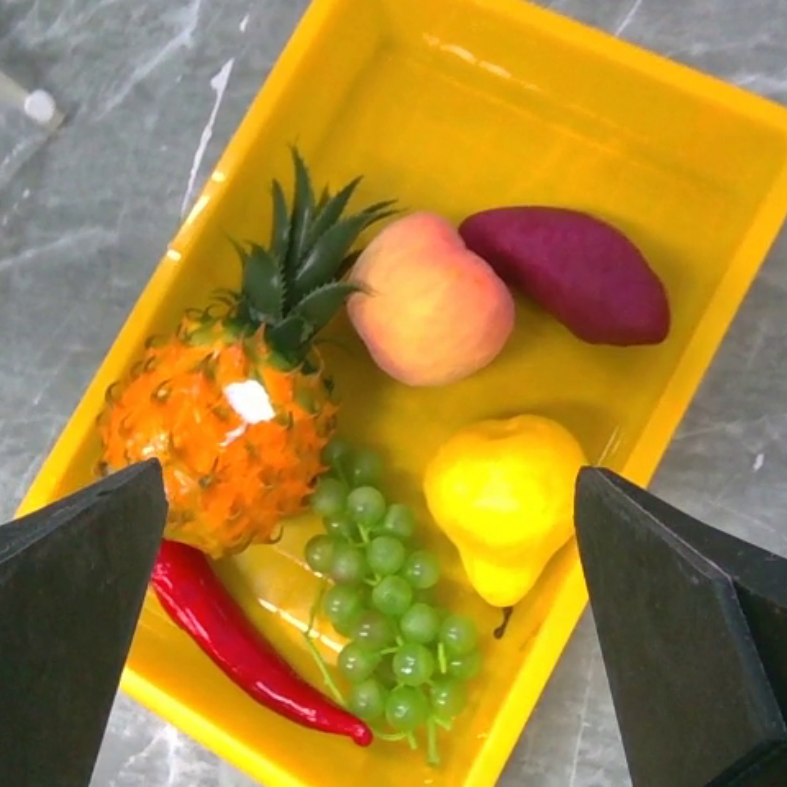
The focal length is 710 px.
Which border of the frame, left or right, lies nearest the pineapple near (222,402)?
left

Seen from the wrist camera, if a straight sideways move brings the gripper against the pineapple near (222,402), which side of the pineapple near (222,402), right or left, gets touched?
right

